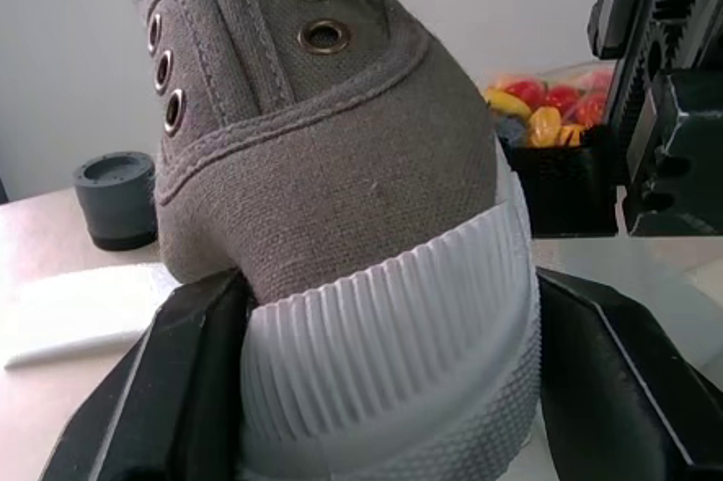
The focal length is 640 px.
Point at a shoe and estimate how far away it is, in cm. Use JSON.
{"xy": [333, 167], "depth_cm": 8.6}
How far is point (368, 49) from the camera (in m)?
0.097
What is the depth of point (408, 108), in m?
0.091
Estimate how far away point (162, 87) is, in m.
0.107
